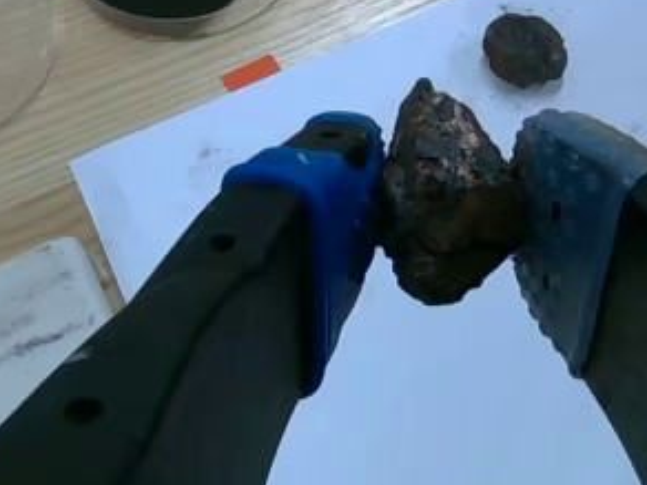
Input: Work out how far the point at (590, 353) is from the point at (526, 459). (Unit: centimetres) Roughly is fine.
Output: It comes to 15 cm.
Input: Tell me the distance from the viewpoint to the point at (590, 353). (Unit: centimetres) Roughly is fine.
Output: 12 cm.
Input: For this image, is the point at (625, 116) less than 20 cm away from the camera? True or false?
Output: False.
